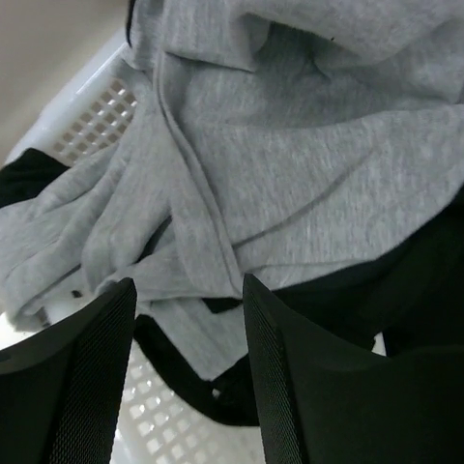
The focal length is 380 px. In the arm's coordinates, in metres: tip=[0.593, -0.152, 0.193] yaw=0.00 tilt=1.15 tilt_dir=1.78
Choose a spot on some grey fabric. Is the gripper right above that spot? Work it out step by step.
Grey fabric: pixel (303, 130)
Spot straight below the gripper: (230, 292)
Error right in the image: about 0.044 m
Error up in the image: about 0.070 m
Image right, in the arm's axes = (cos(yaw), sin(yaw)) = (cos(0.00), sin(0.00)) = (1.000, 0.000)
Image up, in the arm's axes = (-sin(yaw), cos(yaw)) = (0.000, 1.000)
Move = error right * image right + error up * image up = 0.044 * (1.000, 0.000) + 0.070 * (0.000, 1.000) = (0.044, 0.070) m
New position = tip + move = (0.593, -0.152) + (0.044, 0.070) = (0.637, -0.082) m
Distance to move = sqrt(0.044^2 + 0.070^2) = 0.083 m
Lined up (within 0.02 m)? 0.083 >= 0.02, so no
